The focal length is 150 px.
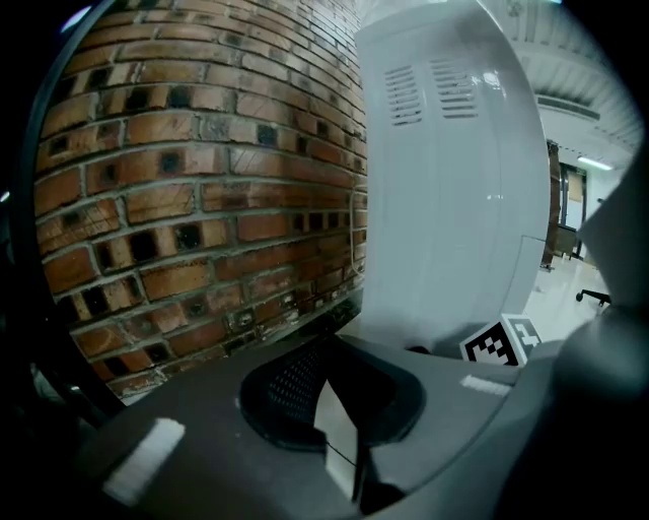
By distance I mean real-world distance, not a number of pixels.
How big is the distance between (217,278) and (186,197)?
0.144 meters

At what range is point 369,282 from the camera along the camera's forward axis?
0.286 metres

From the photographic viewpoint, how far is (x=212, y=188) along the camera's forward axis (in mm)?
204

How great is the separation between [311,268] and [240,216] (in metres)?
0.212

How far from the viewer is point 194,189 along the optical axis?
0.185 meters

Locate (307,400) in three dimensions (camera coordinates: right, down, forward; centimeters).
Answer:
(-1.0, 9.1, 7.8)

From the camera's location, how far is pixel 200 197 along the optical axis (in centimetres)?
19.5

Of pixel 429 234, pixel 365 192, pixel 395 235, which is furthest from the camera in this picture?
pixel 365 192

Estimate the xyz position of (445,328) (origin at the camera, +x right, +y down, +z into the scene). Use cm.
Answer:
(20.0, 11.4, 19.9)

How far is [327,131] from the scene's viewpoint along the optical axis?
1.104ft

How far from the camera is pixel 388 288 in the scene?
26.0 cm

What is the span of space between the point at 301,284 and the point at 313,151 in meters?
0.330

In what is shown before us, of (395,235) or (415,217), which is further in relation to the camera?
(395,235)

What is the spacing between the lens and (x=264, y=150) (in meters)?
0.247

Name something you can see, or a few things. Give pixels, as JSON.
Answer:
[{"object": "brown upright panel", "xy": [553, 203]}, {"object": "ceiling strip light", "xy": [593, 163]}]

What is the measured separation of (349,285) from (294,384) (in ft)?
1.587

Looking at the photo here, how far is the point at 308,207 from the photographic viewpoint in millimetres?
352

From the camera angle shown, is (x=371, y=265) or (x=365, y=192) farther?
(x=365, y=192)
